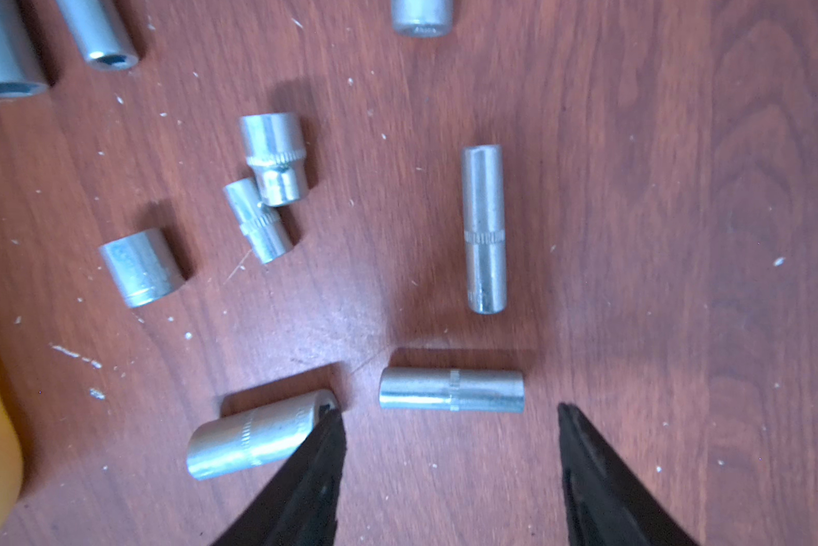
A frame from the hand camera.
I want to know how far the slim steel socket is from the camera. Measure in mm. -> Approximately 109 millimeters.
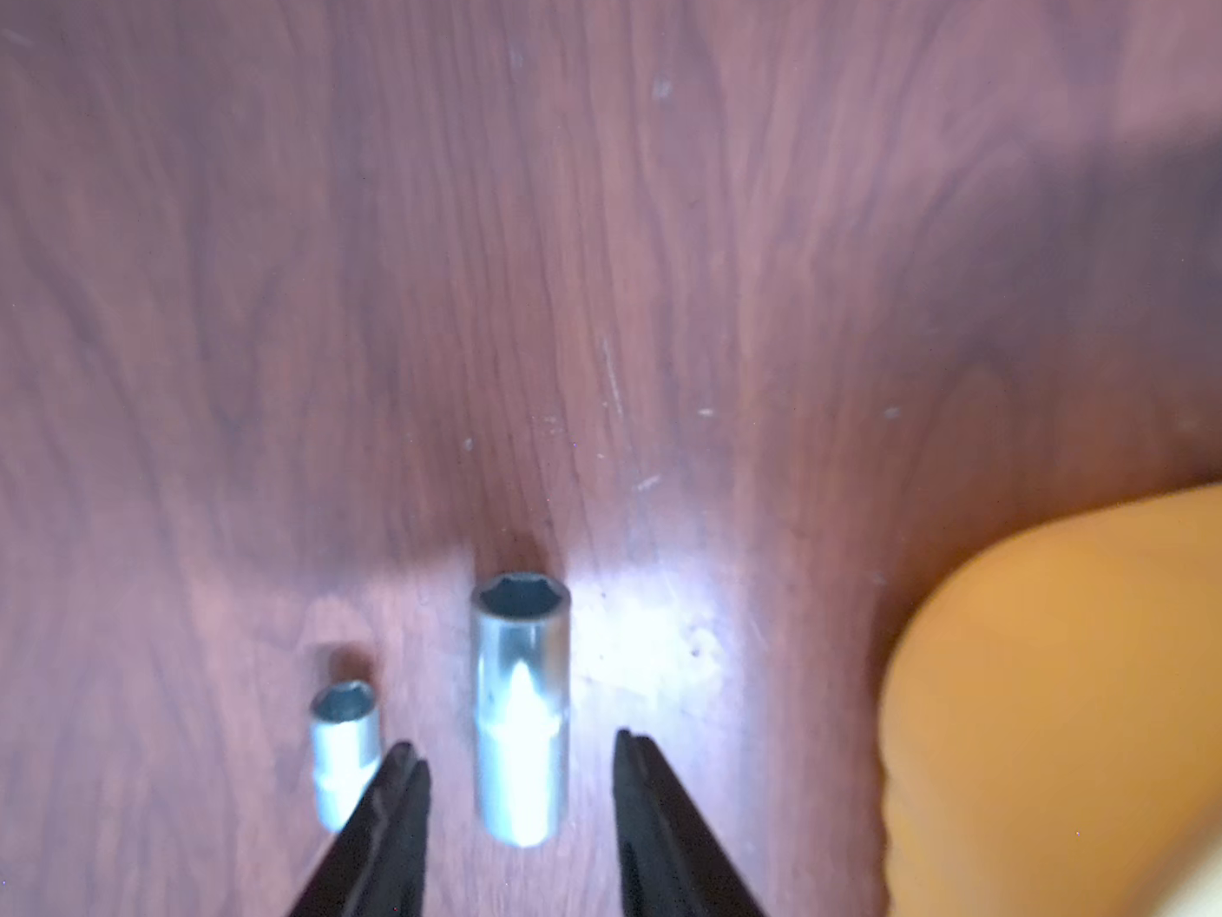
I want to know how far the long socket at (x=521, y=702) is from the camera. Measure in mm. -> Approximately 111 millimeters.
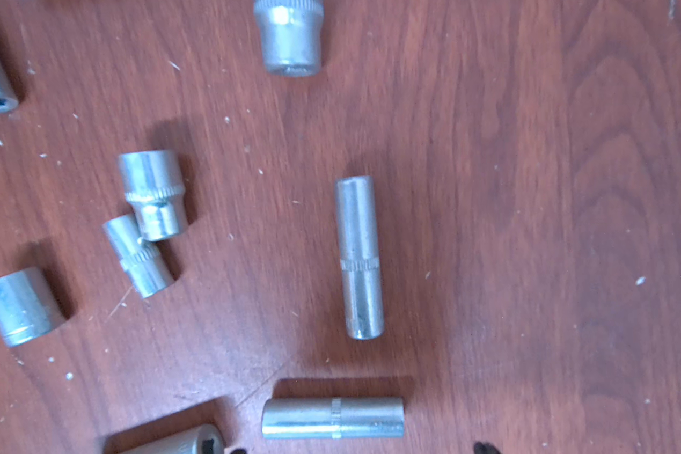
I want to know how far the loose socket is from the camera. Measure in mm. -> Approximately 115 millimeters.
